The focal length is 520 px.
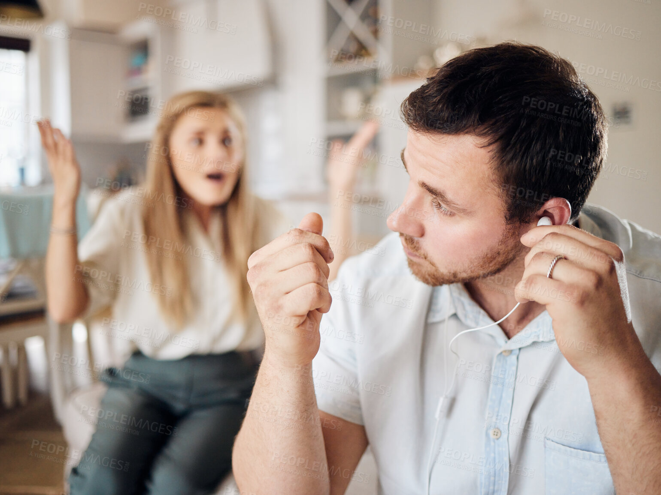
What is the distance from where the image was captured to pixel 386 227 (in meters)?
3.13

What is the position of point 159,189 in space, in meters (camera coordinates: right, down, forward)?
(-0.53, -0.18, 1.61)

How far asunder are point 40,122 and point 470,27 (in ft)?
7.49

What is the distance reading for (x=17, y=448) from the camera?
2.20 meters

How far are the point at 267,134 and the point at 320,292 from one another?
12.0 ft

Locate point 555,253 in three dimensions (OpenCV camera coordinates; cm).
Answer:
(31, 1, 72)

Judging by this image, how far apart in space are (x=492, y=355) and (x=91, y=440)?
1001 mm

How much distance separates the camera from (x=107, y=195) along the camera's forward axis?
4007 mm

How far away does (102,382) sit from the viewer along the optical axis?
159 cm

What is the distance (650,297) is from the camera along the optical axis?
0.86 meters

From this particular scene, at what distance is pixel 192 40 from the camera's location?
14.1ft

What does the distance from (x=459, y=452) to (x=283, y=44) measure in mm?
3618

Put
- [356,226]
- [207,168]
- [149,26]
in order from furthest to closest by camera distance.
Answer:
[149,26] → [356,226] → [207,168]

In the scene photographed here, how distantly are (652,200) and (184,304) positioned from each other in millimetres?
2028

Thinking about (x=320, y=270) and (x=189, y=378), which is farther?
(x=189, y=378)

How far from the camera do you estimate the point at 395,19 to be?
9.53 feet

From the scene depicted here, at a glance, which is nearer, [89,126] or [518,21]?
[518,21]

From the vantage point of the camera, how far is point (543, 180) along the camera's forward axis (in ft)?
2.97

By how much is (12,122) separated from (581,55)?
185 inches

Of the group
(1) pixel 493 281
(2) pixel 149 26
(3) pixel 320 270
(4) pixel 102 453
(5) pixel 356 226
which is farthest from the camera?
(2) pixel 149 26

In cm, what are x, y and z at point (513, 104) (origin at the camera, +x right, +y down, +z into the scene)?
(30, -24, 86)

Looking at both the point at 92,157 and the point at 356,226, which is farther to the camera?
the point at 92,157

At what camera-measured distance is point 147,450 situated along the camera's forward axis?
1.29 metres
